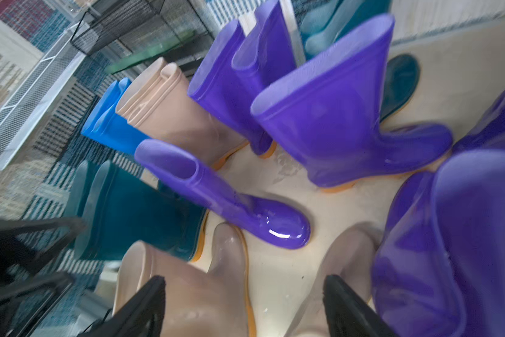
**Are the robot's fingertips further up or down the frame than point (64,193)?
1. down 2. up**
1

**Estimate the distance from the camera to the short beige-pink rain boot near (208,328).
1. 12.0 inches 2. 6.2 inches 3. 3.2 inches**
1

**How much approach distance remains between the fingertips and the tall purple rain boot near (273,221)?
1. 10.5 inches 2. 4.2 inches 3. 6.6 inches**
1

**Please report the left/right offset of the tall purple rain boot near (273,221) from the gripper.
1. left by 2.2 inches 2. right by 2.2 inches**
2

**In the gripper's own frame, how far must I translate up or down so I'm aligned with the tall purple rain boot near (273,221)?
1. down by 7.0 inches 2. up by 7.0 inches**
1

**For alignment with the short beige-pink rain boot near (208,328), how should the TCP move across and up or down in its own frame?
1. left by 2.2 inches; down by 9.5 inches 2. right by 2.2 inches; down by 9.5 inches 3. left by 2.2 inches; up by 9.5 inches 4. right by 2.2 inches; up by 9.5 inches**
1

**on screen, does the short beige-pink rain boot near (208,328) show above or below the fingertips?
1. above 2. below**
2

